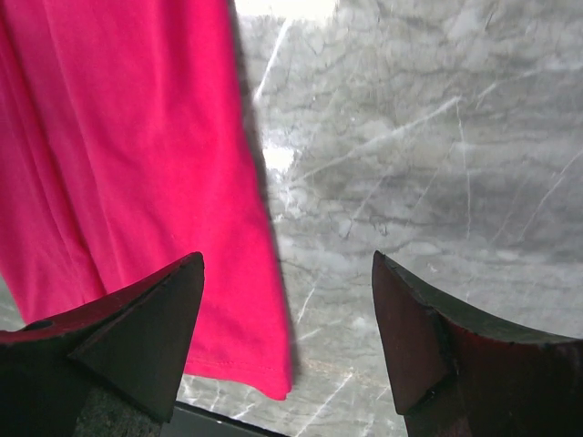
**Question:** Is distance camera to the point at 405,283 smaller than 0.25 metres?
**Answer:** yes

**Question:** What's the distance to the point at 28,93 from the camera position, in m? Round it.
**Answer:** 0.21

**Question:** Quick one: the point at 356,174 or the point at 409,43, which is farther out from the camera?
**Answer:** point at 356,174

